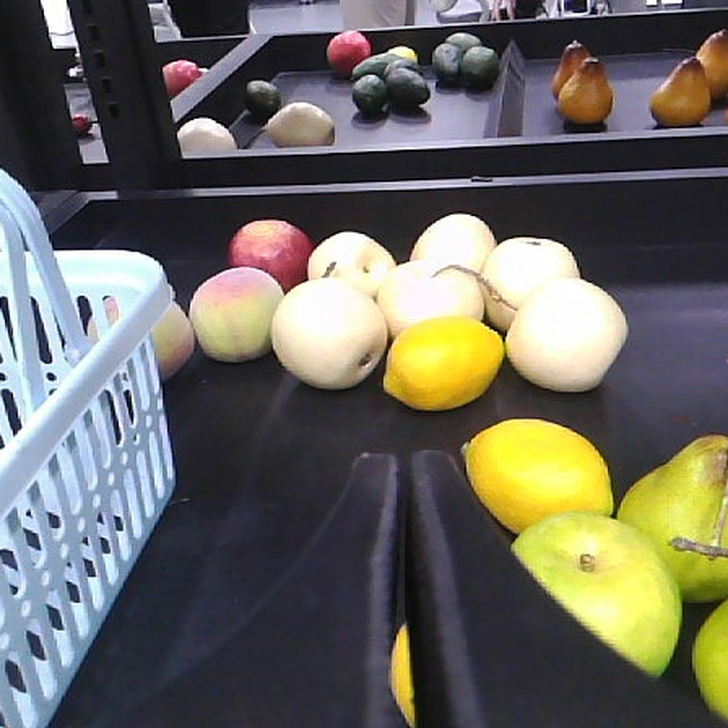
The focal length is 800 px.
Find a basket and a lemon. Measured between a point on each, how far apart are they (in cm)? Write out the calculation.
Basket: at (28, 467), depth ≈ 32.1 cm
Lemon: at (446, 358), depth ≈ 54.8 cm
Difference across the image ≈ 18.2 cm
Depth difference = 54.8 − 32.1 = 22.7 cm
Distance = √(difference across the image² + depth difference²) = √(18.2² + 22.7²) = 29.1 cm
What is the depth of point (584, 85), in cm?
110.3
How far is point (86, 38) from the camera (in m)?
0.781
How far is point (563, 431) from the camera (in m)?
0.456
